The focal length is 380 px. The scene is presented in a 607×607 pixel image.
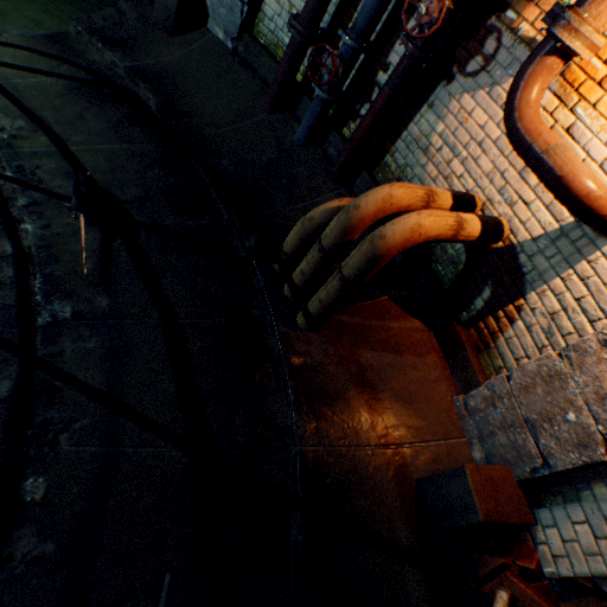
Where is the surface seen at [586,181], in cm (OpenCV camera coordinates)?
(164, -70, 231)

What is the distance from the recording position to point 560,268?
270cm

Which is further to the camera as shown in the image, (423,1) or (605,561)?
(423,1)

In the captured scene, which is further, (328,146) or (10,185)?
(328,146)

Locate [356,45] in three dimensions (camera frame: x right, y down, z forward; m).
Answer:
(0.47, -2.33, 3.52)

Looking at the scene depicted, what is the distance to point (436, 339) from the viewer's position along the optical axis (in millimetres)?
3402

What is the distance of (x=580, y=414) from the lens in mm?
2291

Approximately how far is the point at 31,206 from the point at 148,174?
3.52 feet

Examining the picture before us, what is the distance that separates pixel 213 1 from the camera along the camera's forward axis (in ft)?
15.0

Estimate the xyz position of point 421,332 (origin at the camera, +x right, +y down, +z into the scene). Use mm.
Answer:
(1033, 264, 3398)

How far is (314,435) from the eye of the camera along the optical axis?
270cm

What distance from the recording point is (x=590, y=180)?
2.31m

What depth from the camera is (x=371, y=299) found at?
3.58 metres

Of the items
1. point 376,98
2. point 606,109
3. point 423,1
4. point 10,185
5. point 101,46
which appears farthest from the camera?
point 101,46

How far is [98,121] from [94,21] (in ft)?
5.39

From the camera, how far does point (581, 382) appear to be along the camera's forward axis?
2.32 m

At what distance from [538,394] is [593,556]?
897 mm

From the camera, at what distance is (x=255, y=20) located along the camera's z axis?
4590mm

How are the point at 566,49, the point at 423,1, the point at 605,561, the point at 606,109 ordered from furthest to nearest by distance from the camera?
the point at 423,1, the point at 606,109, the point at 566,49, the point at 605,561

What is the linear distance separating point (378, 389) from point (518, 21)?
2.94 metres

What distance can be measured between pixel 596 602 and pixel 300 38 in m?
4.90

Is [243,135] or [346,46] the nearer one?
[346,46]

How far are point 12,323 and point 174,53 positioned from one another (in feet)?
12.7
